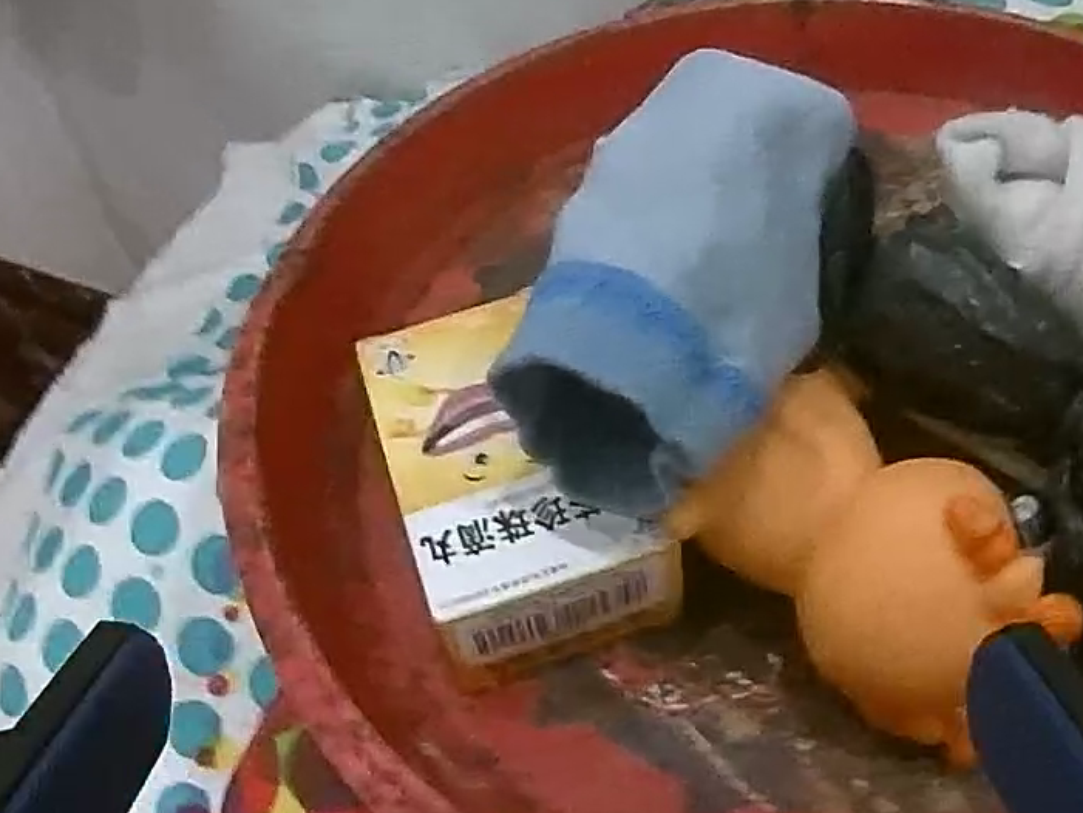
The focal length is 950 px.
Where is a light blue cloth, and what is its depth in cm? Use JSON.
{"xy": [678, 292], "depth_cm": 15.5}
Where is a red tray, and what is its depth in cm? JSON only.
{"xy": [678, 809], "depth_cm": 17.2}
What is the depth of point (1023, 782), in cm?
8.9
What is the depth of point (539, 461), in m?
0.186
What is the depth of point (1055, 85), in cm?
30.6
